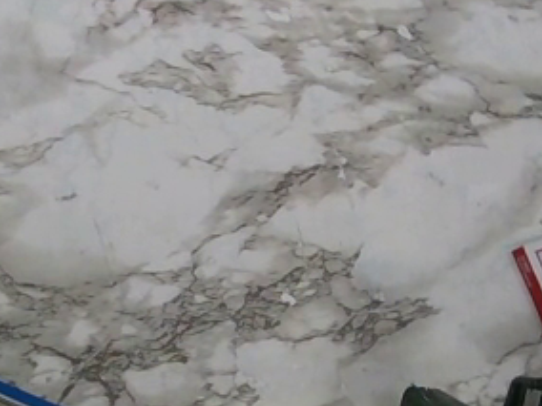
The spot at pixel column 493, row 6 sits 54.4cm from the camera.
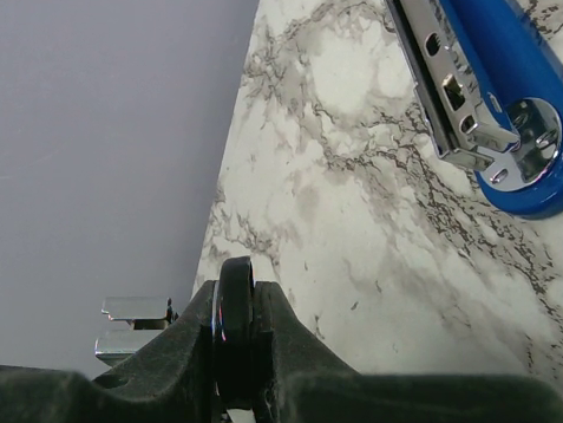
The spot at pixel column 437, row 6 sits 16.5cm from the camera.
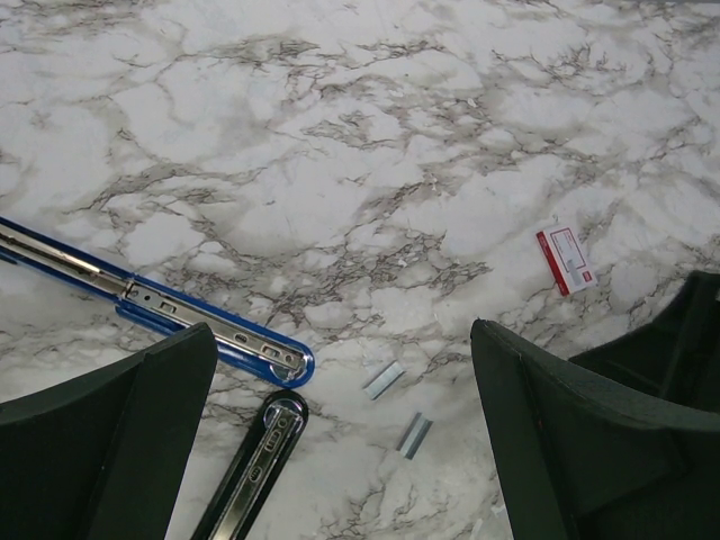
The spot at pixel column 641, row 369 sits 29.5cm from the camera.
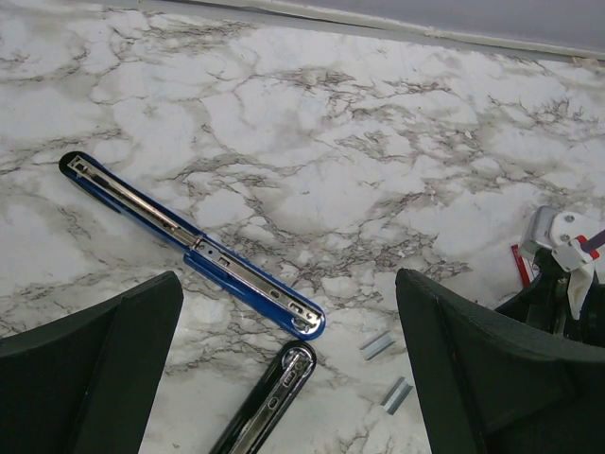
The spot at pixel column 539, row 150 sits 51.8cm from the camera.
